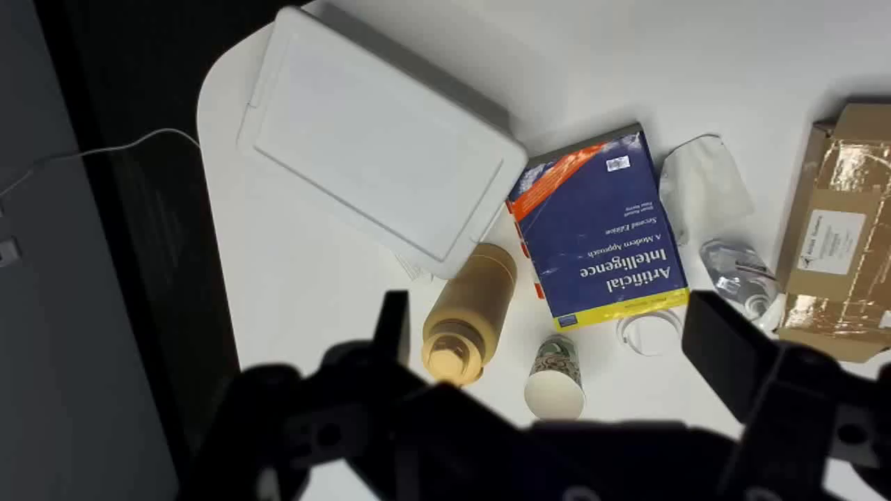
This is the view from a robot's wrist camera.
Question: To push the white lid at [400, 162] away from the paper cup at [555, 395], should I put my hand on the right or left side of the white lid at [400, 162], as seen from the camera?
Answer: right

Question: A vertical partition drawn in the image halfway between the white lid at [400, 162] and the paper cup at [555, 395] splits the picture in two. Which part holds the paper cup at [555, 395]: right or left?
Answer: right

